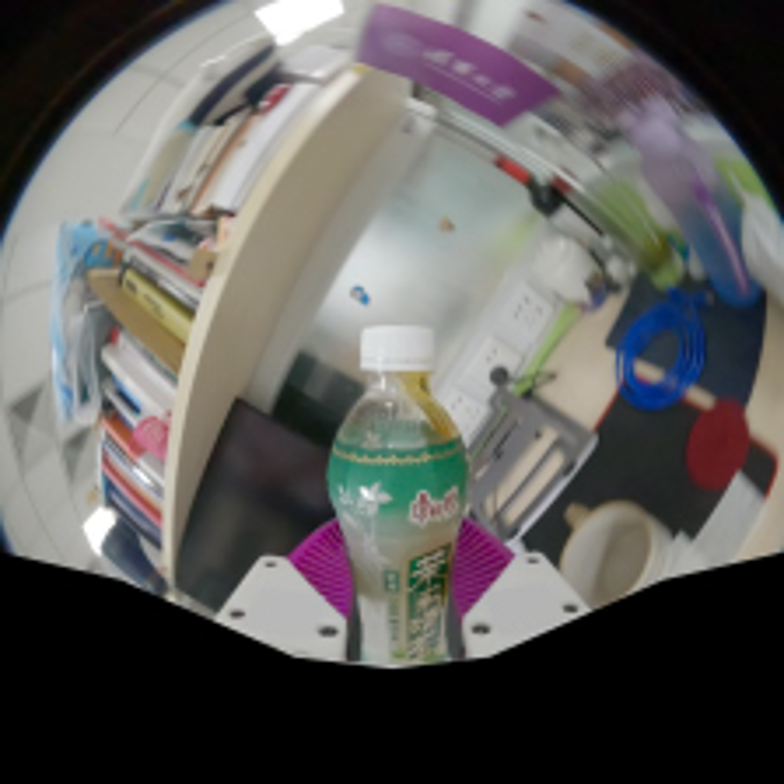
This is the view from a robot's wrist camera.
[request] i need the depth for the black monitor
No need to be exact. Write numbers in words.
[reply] Five hundred twenty-two millimetres.
